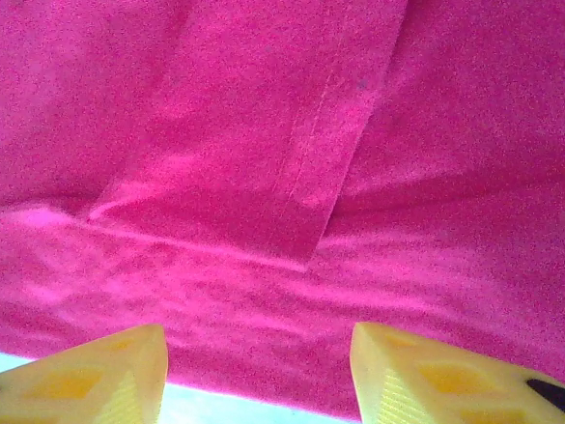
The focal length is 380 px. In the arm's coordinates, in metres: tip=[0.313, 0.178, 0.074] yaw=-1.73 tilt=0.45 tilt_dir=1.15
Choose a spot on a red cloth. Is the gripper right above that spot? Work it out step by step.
Red cloth: at (164, 128)
Going straight down, the gripper lands at: (320, 248)
Offset right in the image ≈ -0.062 m
Offset up in the image ≈ 0.042 m
Image right, in the arm's axes = (cos(yaw), sin(yaw)) = (cos(-1.73), sin(-1.73)) = (-0.159, -0.987)
Image up, in the arm's axes = (-sin(yaw), cos(yaw)) = (0.987, -0.159)
Move = offset right × image right + offset up × image up = -0.062 × (-0.159, -0.987) + 0.042 × (0.987, -0.159) = (0.051, 0.055) m
Goal = tip + move = (0.313, 0.178) + (0.051, 0.055) = (0.364, 0.233) m
Distance to move = √(0.051² + 0.055²) = 0.075 m
Lined up (within 0.02 m)? 0.075 ≥ 0.02, so no
